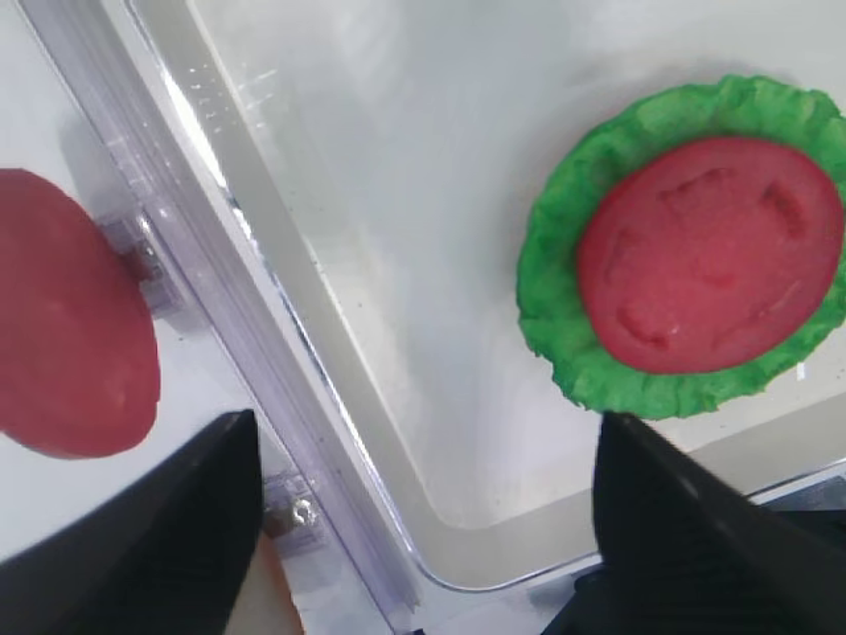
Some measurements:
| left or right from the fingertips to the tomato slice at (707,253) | Right. |
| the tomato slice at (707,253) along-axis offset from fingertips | 87 millimeters. |
